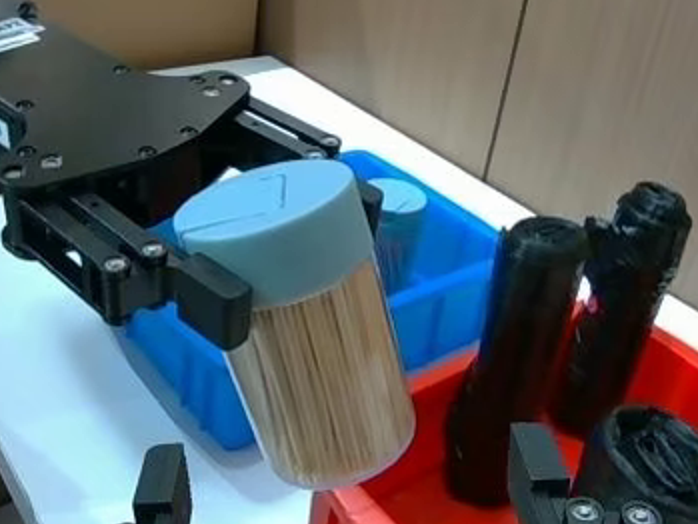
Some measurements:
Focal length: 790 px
the surface at (465, 419) → the surface at (27, 63) length: 274 millimeters.
measured depth of the surface at (269, 213): 193 millimeters.
est. distance the surface at (341, 179) to the surface at (563, 409): 331 millimeters.
the surface at (563, 409) camera distance: 484 millimeters.
depth at the surface at (689, 169): 601 millimeters.
